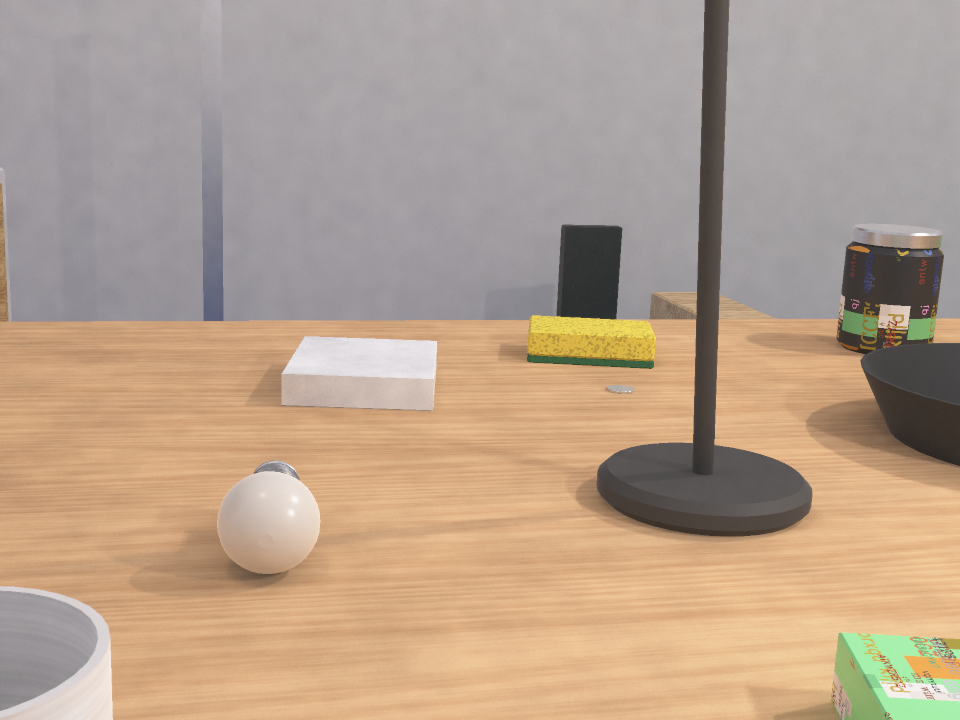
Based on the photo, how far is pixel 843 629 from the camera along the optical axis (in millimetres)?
522

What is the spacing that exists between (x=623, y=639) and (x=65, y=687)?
274mm

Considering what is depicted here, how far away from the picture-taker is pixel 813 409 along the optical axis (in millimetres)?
893

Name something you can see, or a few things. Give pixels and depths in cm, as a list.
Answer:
- bulb [269, 520]: 53.2 cm
- jar [890, 287]: 106.9 cm

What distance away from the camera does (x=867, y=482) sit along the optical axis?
72.6 cm

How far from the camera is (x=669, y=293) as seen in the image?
8.469 ft

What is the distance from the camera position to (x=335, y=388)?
33.03 inches

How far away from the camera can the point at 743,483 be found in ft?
2.155

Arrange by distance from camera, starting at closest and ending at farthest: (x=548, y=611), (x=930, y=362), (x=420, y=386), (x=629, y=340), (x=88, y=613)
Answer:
(x=88, y=613) → (x=548, y=611) → (x=420, y=386) → (x=930, y=362) → (x=629, y=340)

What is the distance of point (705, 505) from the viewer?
62.2 centimetres

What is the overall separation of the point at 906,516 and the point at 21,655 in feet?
1.621

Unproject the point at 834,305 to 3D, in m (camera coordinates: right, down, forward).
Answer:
(1.193, -0.183, 4.036)

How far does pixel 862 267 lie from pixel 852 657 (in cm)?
70.9

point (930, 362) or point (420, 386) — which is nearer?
point (420, 386)

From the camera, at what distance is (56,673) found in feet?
1.103

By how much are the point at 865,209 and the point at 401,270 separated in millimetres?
1576

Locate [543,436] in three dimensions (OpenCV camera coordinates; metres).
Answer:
(0.042, 0.051, 0.794)

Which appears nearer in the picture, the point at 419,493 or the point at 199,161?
the point at 419,493
